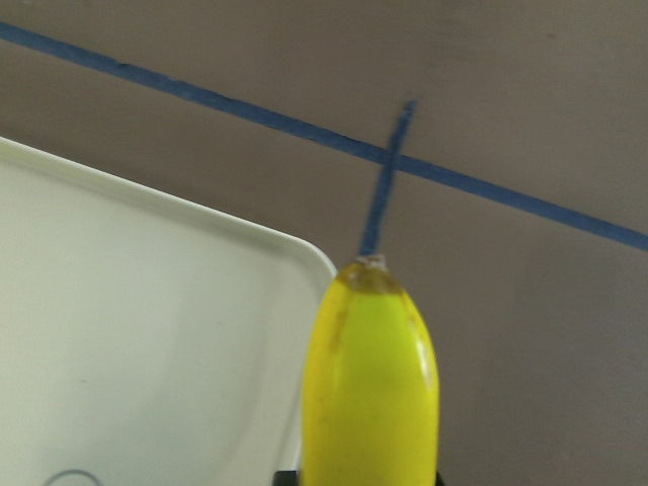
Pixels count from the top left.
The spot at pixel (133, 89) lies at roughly 27.5 cm from the camera.
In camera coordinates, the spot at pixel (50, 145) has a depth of 26.8 cm.
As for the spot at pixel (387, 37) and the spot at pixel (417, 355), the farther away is the spot at pixel (387, 37).
